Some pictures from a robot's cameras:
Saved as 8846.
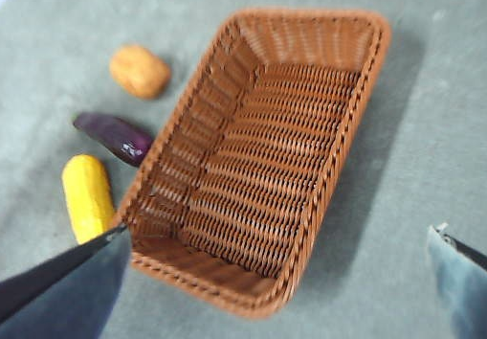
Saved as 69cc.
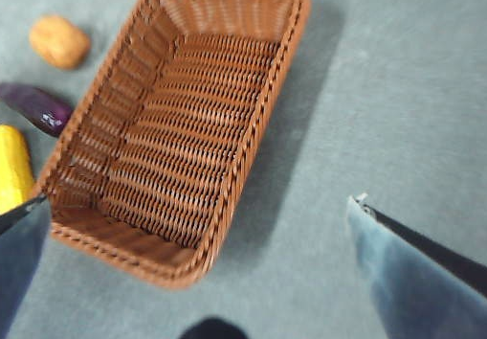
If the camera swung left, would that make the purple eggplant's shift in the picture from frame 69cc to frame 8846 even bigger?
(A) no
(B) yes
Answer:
B
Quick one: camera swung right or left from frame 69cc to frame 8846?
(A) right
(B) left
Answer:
B
